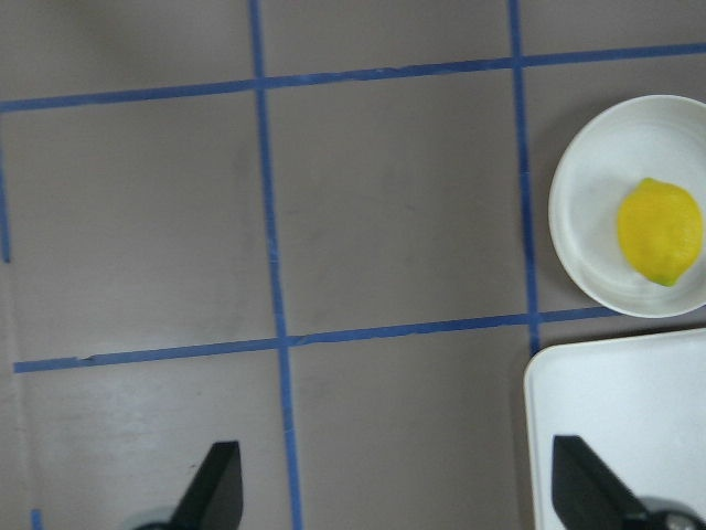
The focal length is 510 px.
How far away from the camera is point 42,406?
18.91 inches

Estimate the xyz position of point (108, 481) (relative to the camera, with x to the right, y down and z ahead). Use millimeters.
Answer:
(-234, 206, 486)

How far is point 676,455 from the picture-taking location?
1.623ft

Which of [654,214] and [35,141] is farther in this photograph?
[35,141]

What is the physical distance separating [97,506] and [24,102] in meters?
0.383

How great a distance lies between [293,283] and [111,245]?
17.1 cm

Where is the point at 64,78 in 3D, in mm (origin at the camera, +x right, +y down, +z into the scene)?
(-264, -169, 463)

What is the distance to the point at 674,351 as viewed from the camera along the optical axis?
1.605 feet

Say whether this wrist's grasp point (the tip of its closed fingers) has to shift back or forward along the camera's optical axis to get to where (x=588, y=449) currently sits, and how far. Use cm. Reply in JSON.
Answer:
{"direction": "back", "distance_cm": 2.5}

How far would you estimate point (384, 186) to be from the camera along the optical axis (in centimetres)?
47.6

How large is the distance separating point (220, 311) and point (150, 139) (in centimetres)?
17.0

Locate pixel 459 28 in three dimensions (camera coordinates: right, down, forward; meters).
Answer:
(0.095, -0.217, 0.469)

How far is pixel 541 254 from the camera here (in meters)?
0.483

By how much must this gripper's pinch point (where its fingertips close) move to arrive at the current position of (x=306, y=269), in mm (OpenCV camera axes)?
(-58, -53, 319)

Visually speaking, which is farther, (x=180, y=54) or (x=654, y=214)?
(x=180, y=54)

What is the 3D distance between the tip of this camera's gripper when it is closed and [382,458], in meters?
0.354

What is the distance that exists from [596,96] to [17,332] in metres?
0.582

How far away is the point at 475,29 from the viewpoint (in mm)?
470

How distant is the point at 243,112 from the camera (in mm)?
469

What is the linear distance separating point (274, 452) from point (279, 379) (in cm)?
7.0

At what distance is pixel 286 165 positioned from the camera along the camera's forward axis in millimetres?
473

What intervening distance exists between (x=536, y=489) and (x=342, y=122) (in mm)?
394

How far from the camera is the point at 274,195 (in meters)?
0.474

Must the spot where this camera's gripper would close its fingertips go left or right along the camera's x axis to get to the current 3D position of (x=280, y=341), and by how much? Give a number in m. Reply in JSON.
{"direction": "left", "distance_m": 0.082}
